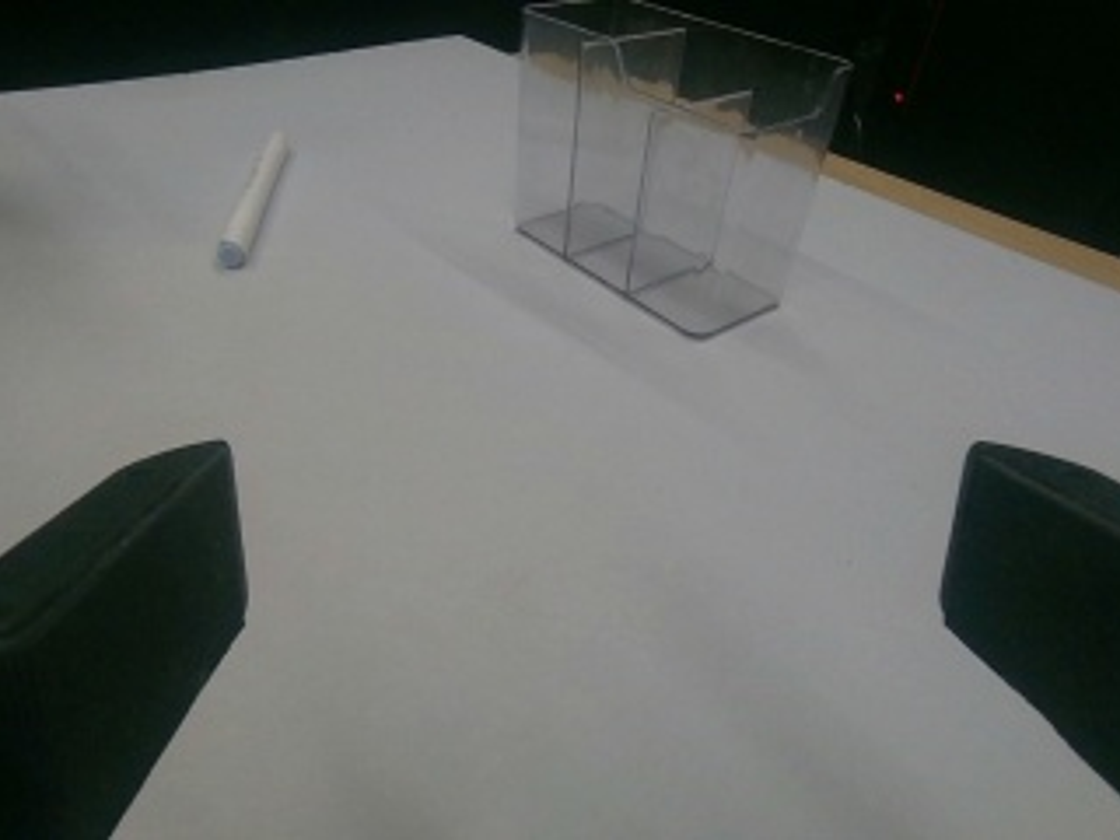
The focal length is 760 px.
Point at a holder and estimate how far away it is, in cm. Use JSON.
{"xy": [677, 113], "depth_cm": 27.5}
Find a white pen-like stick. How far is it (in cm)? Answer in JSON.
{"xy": [236, 246], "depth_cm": 33.6}
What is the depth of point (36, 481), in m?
0.23
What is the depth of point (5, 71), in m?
0.57
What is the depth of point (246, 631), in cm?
19.5
